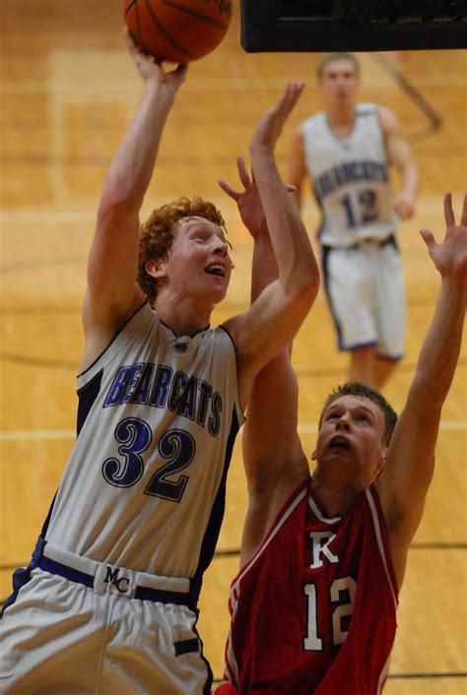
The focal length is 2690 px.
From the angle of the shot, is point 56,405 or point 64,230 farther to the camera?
point 64,230

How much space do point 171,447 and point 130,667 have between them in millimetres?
648

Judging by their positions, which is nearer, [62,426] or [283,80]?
[62,426]

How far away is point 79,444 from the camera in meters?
7.52

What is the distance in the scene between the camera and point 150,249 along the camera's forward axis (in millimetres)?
8242

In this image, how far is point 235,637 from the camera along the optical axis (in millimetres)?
8195

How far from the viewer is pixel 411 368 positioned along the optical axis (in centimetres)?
1920

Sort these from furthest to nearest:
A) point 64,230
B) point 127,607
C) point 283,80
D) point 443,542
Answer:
point 283,80 > point 64,230 > point 443,542 > point 127,607

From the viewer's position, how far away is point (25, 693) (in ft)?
23.5

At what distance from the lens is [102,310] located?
756 cm

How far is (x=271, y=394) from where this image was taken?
8539mm

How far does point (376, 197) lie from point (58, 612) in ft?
34.0

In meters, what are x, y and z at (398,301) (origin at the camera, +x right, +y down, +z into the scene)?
(1.04, -0.29, 16.89)

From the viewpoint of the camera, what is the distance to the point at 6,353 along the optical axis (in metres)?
19.9

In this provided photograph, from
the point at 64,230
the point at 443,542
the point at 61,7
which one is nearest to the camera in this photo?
the point at 443,542

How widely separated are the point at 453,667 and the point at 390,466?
12.8 feet

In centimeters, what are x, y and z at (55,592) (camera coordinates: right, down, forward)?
(-48, 66, 729)

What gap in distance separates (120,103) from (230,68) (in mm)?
4706

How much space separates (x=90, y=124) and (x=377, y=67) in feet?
22.3

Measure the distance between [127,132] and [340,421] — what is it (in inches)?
56.1

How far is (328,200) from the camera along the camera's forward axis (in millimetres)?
17484

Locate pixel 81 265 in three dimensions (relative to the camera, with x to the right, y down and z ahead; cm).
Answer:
(-134, -72, 2366)

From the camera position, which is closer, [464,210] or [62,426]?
[464,210]
